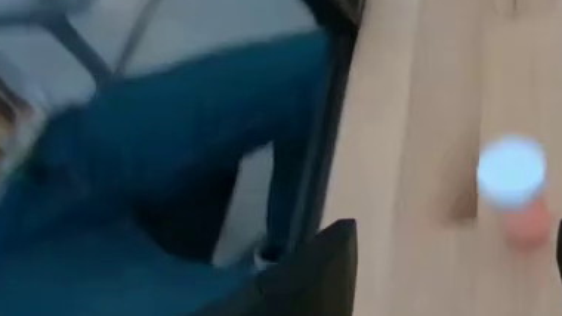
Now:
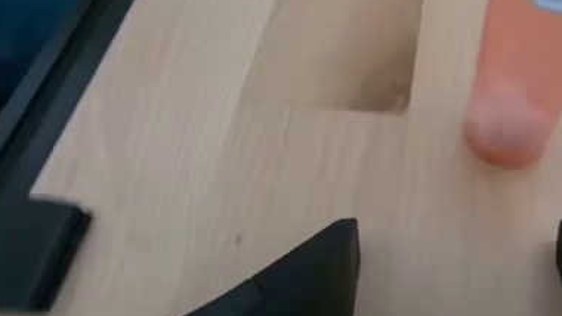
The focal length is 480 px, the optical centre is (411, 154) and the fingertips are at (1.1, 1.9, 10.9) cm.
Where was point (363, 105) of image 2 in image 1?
[453, 223]
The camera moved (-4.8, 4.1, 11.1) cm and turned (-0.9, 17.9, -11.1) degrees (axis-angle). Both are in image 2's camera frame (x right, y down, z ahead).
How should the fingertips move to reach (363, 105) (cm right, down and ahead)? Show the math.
In image 1: (453, 223)
Lens distortion: small
Without the rotation = (453, 223) rotated by (0.9, -17.9, 11.1) degrees = (288, 209)
Disparity in y = 209 - 105 = 104 px
Pixels from centre = 209 - 154 = 55 px
Depth = (focal length * move down - pixels from centre * move ahead) / disparity = (480 * 4.1 - 55 * 11.1) / 104 = (1968 - 610.5) / 104 = 1357.5 / 104 = 13.1 cm
Right of the camera = (x - centre x) * depth / focal length = (363 - 411) * 13.1 / 480 = -1.3 cm
Down from the camera = (y - centre y) * depth / focal length = (105 - 154) * 13.1 / 480 = -1.3 cm
From the fingertips = (right, down, depth) - fingertips = (-1.3, -1.3, 13.1) - (1.1, 1.9, 10.9) = (-2.4, -3.2, 2.2) cm
Between the fingers? no
